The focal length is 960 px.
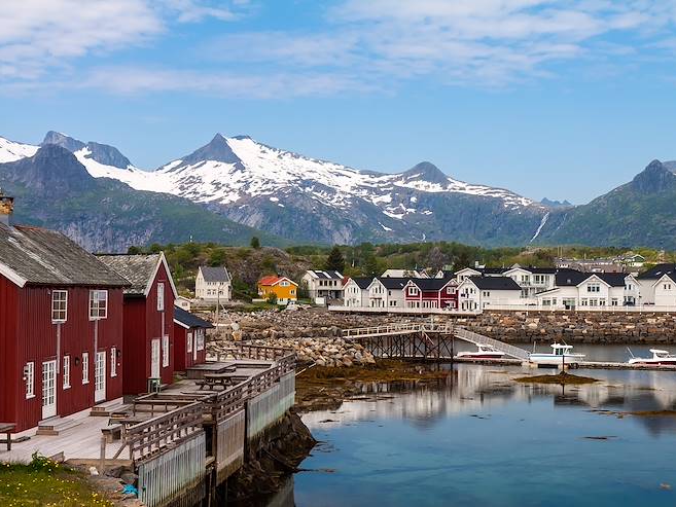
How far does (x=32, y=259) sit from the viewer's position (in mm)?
30433

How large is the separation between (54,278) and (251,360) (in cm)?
2310

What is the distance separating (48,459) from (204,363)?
998 inches

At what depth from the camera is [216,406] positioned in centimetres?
2922

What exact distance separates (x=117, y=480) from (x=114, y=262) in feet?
64.1

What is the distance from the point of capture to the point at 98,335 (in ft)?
109

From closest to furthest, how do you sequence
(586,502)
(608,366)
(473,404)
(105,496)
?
(105,496), (586,502), (473,404), (608,366)

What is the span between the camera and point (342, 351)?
251ft

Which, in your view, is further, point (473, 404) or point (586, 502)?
point (473, 404)

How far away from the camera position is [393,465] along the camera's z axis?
4048 centimetres

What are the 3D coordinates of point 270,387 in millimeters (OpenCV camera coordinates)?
(-2668, 5257, 37802)

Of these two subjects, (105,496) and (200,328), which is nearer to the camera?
(105,496)

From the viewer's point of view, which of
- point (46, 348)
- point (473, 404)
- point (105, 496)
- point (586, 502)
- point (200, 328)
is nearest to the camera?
point (105, 496)

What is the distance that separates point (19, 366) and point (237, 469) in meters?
8.57

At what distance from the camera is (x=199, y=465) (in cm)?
2723

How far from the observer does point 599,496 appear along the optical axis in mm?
35959

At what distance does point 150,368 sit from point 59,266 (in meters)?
8.34

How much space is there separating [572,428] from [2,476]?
3466cm

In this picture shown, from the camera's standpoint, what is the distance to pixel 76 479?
2189 cm

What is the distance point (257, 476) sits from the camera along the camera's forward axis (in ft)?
113

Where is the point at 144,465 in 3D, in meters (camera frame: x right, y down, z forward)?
(-4.56, 5.00, 22.69)

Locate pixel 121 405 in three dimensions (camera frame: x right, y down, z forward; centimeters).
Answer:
(-774, 546, 3450)

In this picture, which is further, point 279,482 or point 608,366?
point 608,366
